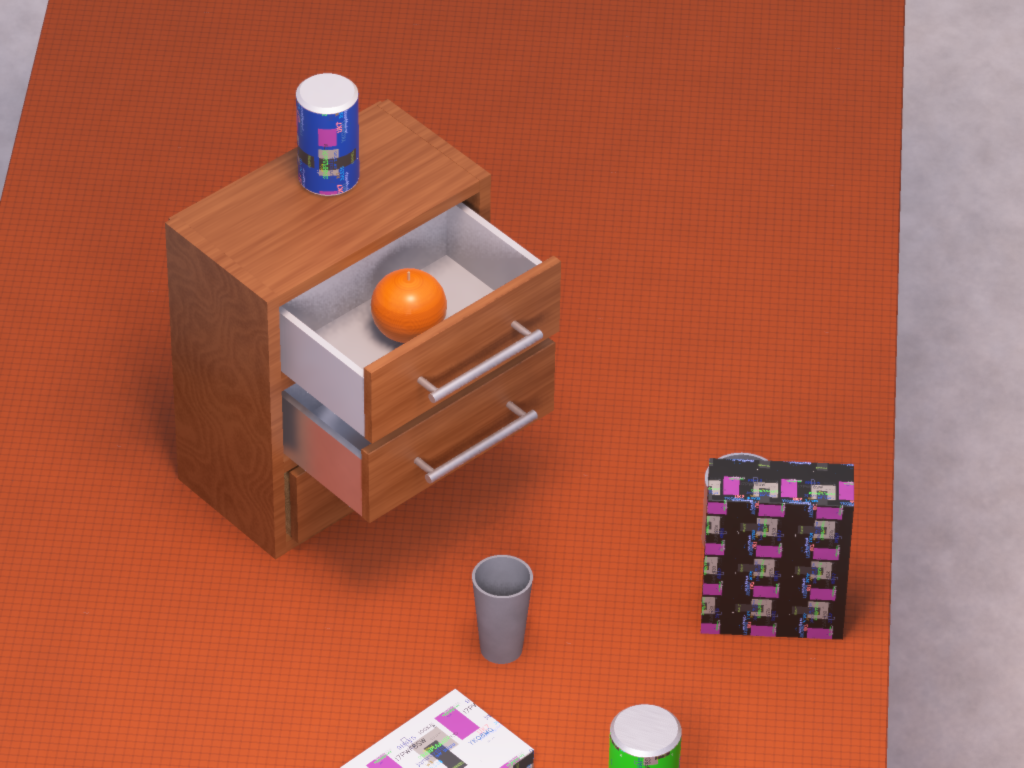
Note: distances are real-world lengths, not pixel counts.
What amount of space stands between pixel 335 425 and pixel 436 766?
43.5cm

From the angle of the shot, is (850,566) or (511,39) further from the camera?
(511,39)

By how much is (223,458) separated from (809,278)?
790 mm

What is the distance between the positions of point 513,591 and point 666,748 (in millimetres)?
312

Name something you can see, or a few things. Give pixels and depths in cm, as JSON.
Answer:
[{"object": "box", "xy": [777, 548], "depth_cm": 499.3}]

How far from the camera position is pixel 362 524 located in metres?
5.205

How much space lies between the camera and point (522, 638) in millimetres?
5040

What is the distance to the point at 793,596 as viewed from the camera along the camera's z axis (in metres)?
5.041

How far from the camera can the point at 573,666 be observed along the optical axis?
5049 millimetres

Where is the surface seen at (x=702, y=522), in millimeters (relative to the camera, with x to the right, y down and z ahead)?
(211, 153, 5177)

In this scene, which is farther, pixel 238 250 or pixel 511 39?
pixel 511 39

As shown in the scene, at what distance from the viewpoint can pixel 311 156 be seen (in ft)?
16.386

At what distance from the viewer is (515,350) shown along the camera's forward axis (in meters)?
4.952

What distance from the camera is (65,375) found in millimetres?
5378

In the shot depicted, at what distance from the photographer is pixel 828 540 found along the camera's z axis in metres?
4.981

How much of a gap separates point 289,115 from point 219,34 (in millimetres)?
182

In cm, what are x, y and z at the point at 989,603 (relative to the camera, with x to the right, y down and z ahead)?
(61.7, 28.4, 605.7)

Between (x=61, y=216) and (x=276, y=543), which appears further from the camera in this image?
(x=61, y=216)
